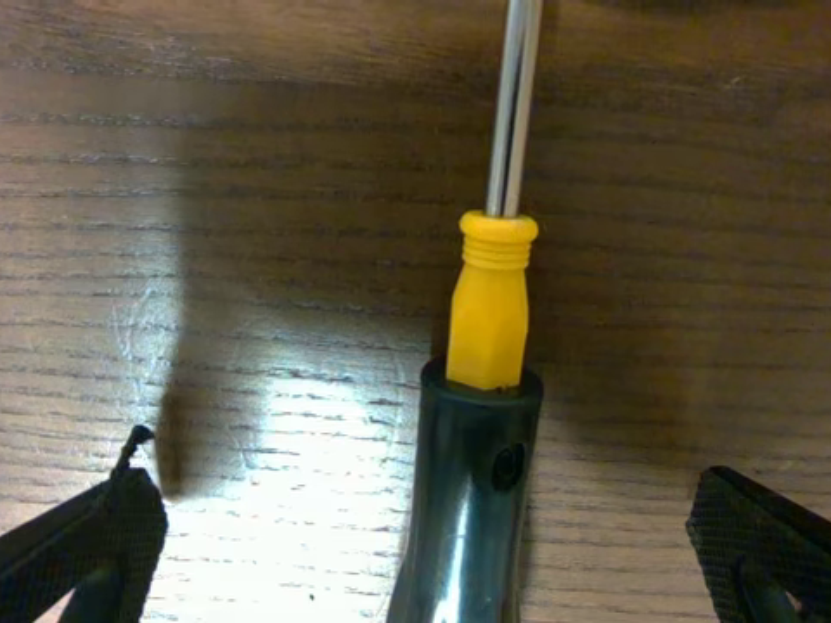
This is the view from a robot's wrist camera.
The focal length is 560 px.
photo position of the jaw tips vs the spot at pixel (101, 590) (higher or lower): higher
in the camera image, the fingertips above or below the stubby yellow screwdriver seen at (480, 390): below
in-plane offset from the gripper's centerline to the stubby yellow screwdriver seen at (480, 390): 8 millimeters right; 28 millimeters up
